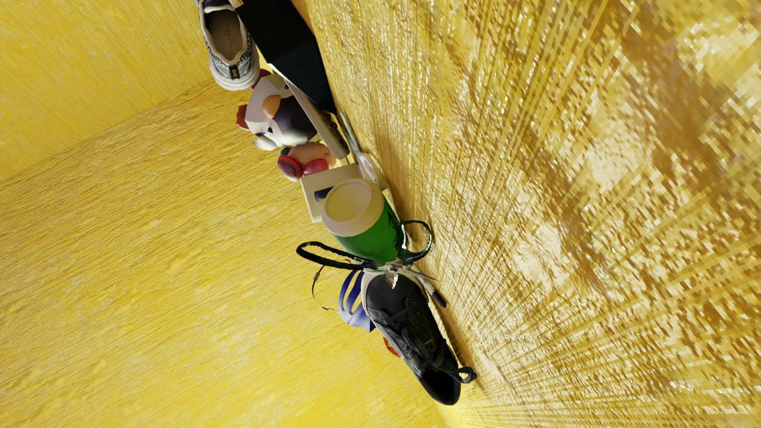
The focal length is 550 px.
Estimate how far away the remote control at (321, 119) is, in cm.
84.6
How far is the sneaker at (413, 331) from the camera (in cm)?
89.1
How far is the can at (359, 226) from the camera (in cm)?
75.7
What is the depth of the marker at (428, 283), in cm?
84.3
